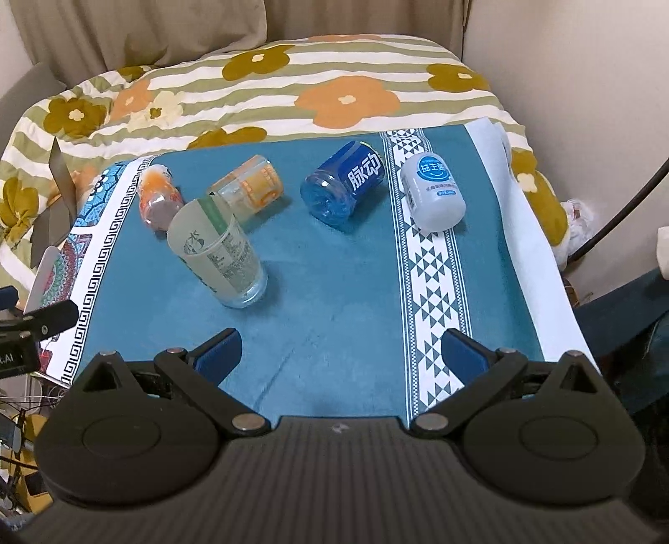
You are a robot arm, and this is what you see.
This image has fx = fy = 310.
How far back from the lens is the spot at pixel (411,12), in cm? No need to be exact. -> 110 cm
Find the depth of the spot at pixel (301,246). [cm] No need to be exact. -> 35 cm
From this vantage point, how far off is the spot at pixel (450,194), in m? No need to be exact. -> 0.31 m
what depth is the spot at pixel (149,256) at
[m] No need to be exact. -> 0.36 m
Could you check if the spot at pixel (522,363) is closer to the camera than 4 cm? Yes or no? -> no
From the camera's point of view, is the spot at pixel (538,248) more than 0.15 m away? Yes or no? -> yes
